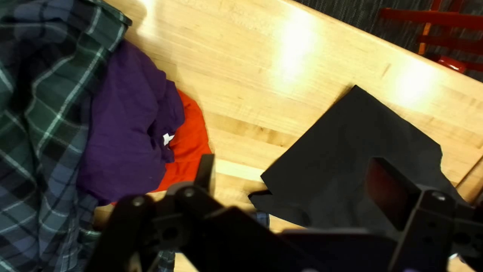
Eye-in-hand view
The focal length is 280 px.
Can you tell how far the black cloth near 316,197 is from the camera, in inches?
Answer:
19.3 inches
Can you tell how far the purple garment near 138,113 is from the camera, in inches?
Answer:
12.2 inches
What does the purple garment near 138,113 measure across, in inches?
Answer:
3.6 inches
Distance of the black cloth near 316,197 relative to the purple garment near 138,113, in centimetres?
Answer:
33.4 centimetres
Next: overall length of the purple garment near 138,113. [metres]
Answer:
0.199 metres
